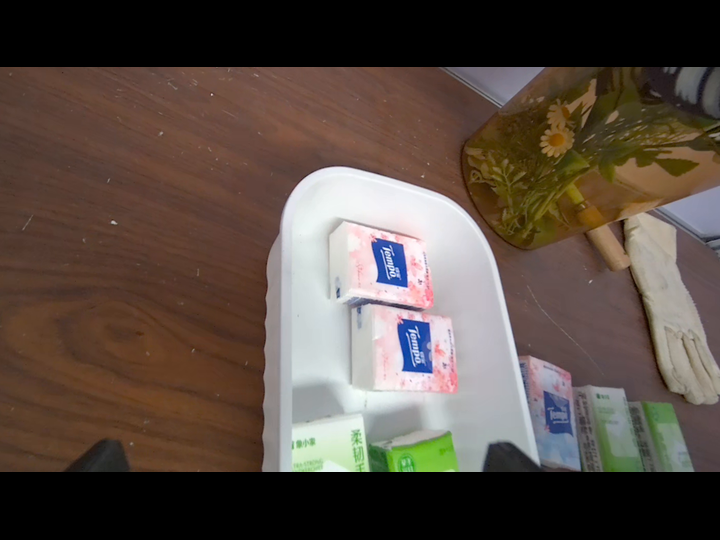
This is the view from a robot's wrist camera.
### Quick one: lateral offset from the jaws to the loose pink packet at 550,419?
Something like 19.2 centimeters to the right.

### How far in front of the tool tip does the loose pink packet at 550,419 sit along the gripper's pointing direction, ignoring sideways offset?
About 13.0 centimeters along the axis.

